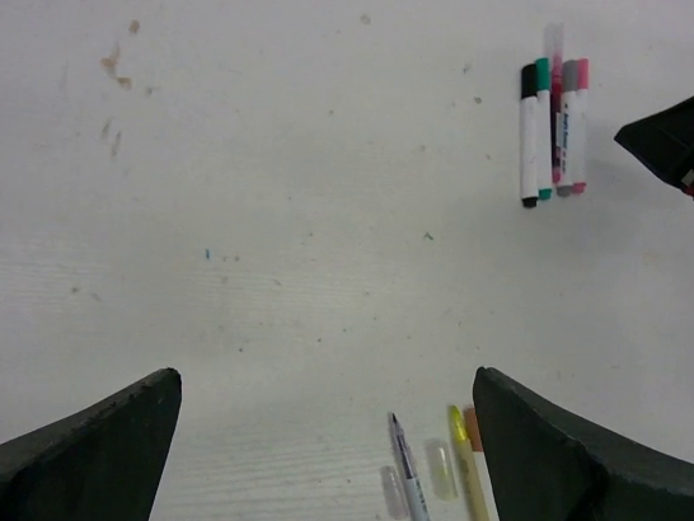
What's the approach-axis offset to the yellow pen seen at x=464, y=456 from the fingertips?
7 cm.
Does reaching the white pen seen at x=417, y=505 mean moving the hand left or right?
Right.
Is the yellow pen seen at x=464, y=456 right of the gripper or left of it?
Right, judging by the image.
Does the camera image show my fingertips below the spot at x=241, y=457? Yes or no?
No.
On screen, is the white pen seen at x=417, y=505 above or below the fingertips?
The white pen seen at x=417, y=505 appears below the fingertips in the photo.
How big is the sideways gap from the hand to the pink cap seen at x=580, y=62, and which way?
Best guess: 20 cm to the right.
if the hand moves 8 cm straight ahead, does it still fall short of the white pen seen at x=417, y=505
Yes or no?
No
